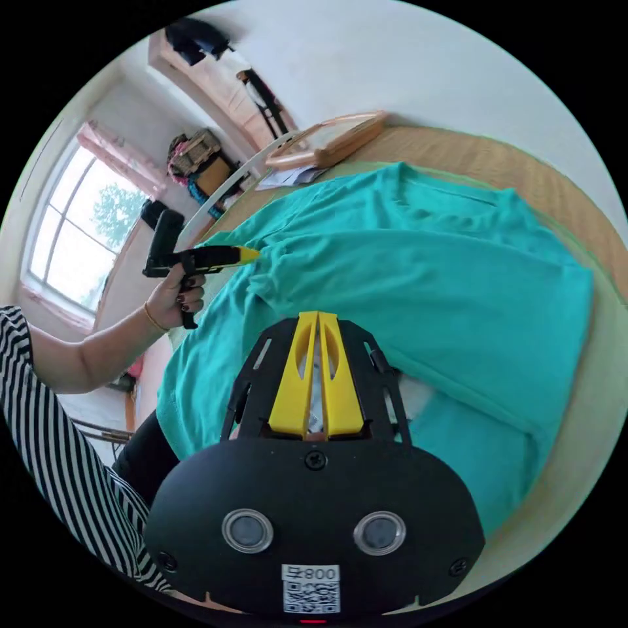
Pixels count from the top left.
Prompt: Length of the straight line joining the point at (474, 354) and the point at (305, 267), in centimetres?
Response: 28.3 cm

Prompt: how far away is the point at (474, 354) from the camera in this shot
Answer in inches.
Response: 6.0 in

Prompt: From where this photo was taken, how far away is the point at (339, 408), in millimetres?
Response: 64 mm

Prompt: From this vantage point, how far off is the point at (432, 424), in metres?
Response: 0.148 m

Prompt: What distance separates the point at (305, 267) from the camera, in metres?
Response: 0.315 m

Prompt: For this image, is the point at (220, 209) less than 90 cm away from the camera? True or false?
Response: false

